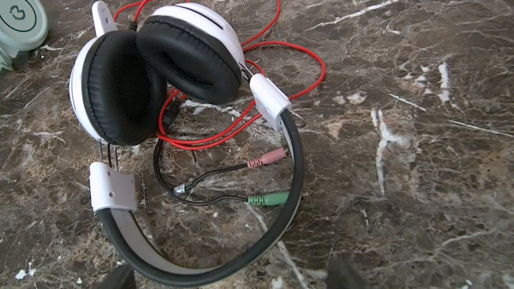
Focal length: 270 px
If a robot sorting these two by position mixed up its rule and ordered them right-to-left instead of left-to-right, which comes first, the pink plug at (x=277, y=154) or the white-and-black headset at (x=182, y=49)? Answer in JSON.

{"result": "the pink plug"}

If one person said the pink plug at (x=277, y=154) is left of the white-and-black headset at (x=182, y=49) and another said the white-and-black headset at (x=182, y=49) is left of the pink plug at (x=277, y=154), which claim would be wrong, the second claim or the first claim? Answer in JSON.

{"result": "the first claim"}

